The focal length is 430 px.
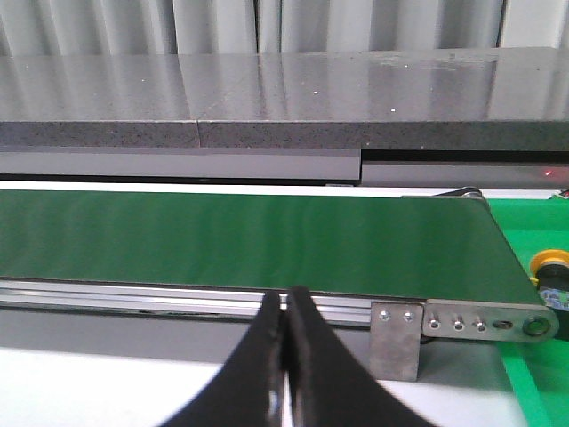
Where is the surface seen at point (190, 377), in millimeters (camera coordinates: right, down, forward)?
(-72, 128, 324)

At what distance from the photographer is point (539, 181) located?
0.564 m

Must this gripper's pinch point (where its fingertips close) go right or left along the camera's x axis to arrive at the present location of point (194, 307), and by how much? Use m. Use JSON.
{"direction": "left", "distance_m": 0.069}

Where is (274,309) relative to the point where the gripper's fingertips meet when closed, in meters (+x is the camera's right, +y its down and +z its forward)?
(-0.004, -0.008, -0.017)

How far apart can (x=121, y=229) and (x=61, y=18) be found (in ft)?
3.368

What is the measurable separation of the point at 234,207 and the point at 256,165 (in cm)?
20.4

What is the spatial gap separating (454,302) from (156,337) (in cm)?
23.5

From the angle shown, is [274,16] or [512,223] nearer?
[512,223]

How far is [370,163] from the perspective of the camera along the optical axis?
1.941 ft

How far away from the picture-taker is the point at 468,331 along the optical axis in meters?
0.281

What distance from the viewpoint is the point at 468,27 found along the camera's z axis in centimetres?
108.4

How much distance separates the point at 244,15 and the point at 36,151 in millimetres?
660

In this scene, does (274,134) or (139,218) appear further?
(274,134)

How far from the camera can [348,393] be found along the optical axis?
69 millimetres

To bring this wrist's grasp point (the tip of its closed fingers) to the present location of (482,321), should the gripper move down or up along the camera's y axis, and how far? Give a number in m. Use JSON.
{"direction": "down", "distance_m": 0.042}

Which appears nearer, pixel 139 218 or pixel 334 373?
pixel 334 373

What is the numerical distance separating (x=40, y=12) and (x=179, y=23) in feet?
1.329

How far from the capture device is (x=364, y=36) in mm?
1117

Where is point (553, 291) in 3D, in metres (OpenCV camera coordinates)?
(0.208, 0.068, 0.343)

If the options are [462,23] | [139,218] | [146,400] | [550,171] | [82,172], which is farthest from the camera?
[462,23]

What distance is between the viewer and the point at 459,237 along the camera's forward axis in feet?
1.156

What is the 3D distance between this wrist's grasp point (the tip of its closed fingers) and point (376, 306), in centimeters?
18.5

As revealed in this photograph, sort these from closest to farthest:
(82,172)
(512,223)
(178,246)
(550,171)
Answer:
1. (178,246)
2. (512,223)
3. (550,171)
4. (82,172)

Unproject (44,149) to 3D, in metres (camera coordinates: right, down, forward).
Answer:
(-0.363, -0.081, 0.653)

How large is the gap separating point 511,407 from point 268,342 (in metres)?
0.273

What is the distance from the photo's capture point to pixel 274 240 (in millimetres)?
363

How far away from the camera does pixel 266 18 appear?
1.116 metres
